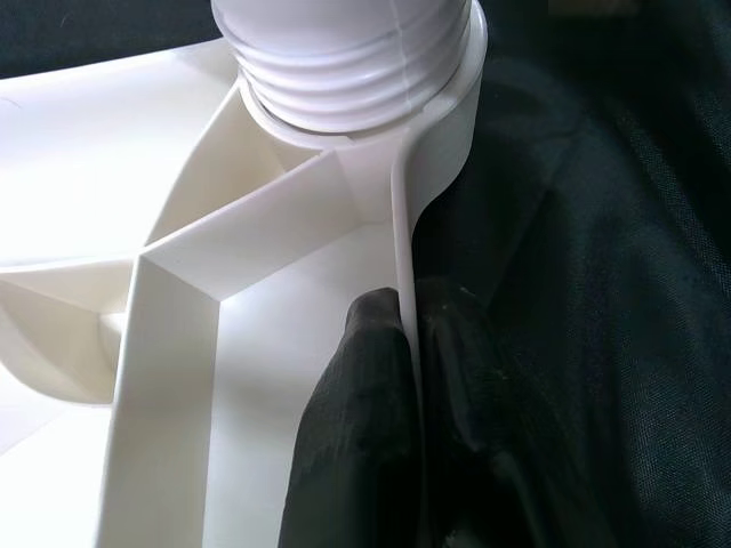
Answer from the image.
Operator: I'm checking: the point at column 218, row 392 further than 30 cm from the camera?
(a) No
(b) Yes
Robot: (a)
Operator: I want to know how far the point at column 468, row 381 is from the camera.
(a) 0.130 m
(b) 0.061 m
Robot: (b)
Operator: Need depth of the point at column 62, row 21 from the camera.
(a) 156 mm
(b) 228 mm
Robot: (b)
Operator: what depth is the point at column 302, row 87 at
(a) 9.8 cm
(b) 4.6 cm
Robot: (a)
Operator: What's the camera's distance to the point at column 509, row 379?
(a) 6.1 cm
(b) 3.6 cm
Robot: (a)
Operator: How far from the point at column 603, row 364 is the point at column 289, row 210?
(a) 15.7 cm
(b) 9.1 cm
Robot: (b)
